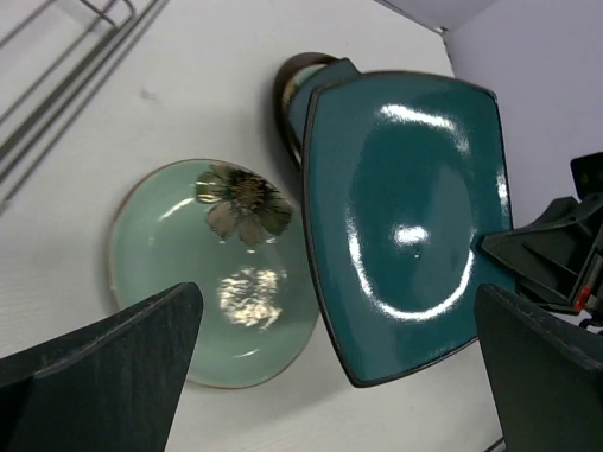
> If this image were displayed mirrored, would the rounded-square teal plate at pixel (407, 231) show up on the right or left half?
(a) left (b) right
a
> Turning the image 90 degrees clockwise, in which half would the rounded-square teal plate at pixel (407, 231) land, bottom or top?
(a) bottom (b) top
a
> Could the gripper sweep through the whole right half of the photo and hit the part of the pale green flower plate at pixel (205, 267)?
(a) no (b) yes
a
